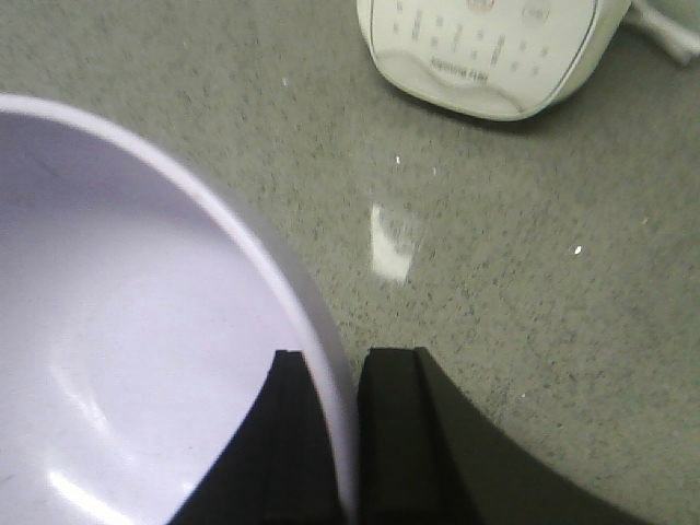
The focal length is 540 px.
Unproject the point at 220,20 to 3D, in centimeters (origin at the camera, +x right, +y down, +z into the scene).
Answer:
(-12.6, -21.7, 52.7)

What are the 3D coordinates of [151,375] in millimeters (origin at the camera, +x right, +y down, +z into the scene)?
(-57, 38, 157)

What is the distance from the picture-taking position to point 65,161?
12.1cm

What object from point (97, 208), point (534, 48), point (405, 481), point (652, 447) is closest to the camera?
point (405, 481)

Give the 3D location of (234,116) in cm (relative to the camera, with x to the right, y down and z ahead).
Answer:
(-10.0, -11.0, 46.7)

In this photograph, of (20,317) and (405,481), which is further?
(20,317)

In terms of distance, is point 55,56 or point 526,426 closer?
point 526,426

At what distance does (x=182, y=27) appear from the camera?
0.518 meters

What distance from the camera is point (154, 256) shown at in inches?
5.70

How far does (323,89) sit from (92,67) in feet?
0.670

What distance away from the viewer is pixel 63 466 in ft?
0.505

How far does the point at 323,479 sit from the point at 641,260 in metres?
0.415

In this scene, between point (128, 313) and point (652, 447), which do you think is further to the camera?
point (652, 447)

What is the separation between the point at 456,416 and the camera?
0.087 metres

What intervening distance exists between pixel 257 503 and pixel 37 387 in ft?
0.382

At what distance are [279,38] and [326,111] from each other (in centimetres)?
10.2

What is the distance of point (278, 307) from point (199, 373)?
0.037 m

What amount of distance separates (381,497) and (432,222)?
35.9cm

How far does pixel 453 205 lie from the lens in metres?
0.435

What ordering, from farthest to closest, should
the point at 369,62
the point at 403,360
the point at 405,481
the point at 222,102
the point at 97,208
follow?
the point at 369,62
the point at 222,102
the point at 97,208
the point at 403,360
the point at 405,481

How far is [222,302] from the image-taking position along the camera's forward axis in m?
0.144

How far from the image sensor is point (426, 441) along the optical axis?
8.6cm

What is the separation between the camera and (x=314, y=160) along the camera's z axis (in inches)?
17.65
